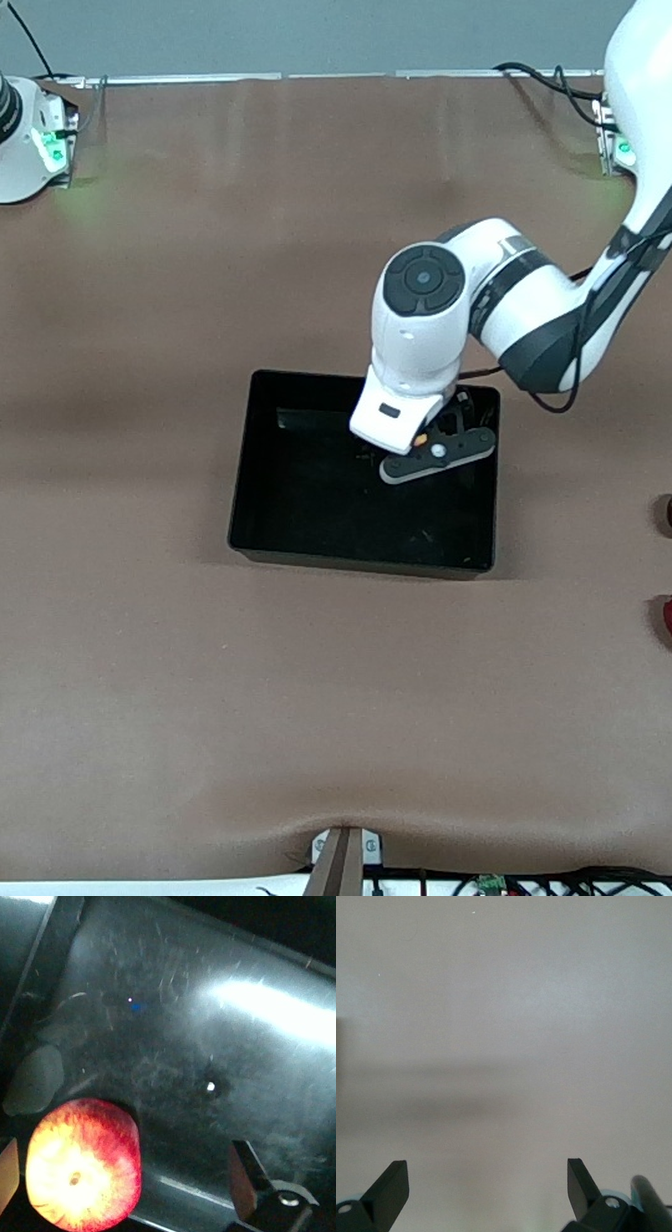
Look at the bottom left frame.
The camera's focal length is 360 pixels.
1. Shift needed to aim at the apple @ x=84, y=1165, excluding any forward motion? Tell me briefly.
The move is 21 mm left and 11 mm down.
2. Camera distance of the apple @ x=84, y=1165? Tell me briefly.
Estimated at 186 mm.
